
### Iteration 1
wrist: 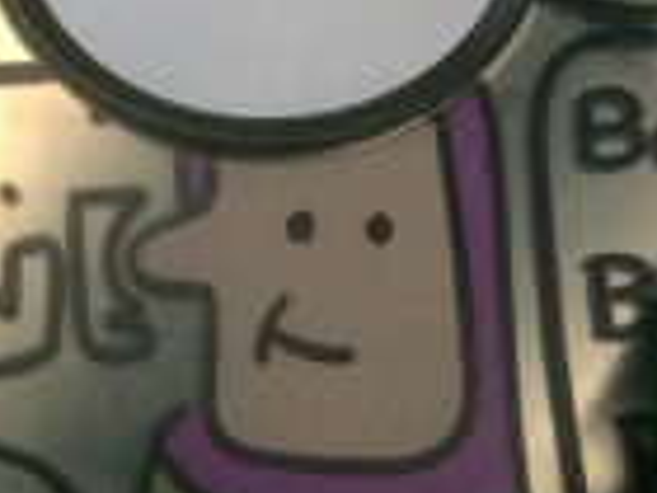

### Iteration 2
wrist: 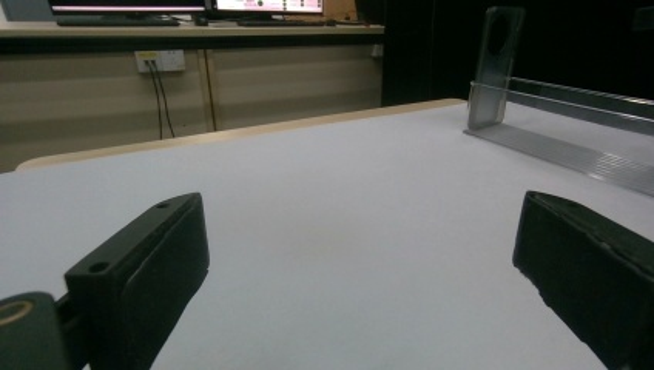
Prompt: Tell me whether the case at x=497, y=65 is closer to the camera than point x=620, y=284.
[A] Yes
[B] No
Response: B

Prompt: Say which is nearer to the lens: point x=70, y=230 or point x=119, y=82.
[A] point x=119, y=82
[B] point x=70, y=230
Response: B

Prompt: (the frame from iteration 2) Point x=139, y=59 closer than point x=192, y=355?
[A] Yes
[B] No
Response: B

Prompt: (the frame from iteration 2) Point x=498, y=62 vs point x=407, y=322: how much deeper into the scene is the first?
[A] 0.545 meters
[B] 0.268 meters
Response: B

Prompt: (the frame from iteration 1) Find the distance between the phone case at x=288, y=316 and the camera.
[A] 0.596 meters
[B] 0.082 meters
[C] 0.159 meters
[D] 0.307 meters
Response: B

